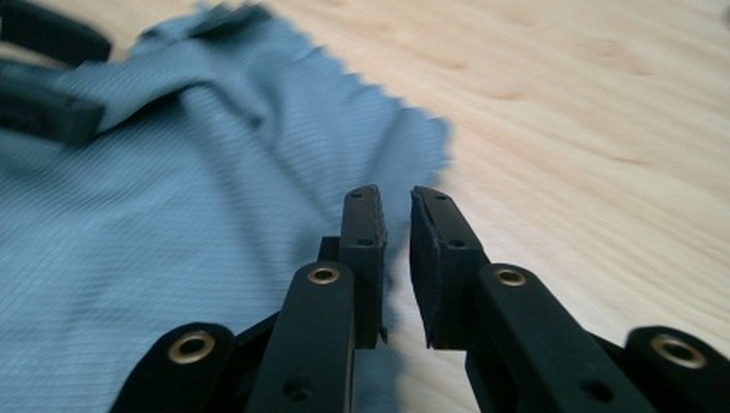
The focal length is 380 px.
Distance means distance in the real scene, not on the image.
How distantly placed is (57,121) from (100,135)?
2.5 centimetres

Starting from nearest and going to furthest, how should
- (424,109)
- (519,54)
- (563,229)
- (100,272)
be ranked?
(100,272) < (563,229) < (424,109) < (519,54)

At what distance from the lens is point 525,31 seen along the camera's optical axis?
21.6 centimetres

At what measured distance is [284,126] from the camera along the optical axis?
0.538 ft

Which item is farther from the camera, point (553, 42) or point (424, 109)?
point (553, 42)

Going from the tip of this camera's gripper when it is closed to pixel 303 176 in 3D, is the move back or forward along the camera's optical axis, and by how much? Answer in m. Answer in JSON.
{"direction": "forward", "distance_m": 0.041}

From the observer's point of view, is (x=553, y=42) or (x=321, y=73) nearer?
(x=321, y=73)

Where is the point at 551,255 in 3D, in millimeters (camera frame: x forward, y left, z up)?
(148, -74, -20)

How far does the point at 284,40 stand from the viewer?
198 mm

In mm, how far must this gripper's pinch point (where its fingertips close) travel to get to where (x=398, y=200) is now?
27

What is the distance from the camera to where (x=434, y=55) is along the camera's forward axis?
204 millimetres

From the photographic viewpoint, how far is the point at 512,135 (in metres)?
0.178

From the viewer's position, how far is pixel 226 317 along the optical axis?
11.3 cm

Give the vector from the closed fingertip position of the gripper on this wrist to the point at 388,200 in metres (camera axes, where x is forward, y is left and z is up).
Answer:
(0.026, 0.000, 0.009)

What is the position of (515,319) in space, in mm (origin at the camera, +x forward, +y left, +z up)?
(60, -24, -18)

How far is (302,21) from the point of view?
0.215 meters

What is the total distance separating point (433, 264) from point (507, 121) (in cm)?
12.7

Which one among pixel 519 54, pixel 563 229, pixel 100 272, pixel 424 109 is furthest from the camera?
pixel 519 54

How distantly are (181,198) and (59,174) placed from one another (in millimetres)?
51

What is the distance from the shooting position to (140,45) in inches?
7.20

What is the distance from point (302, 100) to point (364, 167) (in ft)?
0.144

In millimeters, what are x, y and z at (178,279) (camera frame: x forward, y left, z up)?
(126, 63, -25)

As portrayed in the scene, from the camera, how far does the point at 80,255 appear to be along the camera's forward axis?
126 mm

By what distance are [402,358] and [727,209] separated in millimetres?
156

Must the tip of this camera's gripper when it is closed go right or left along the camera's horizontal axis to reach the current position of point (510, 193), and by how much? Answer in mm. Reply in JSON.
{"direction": "right", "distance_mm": 54}

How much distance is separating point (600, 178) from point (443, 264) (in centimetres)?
13.0

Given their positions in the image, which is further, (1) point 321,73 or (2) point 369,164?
(1) point 321,73
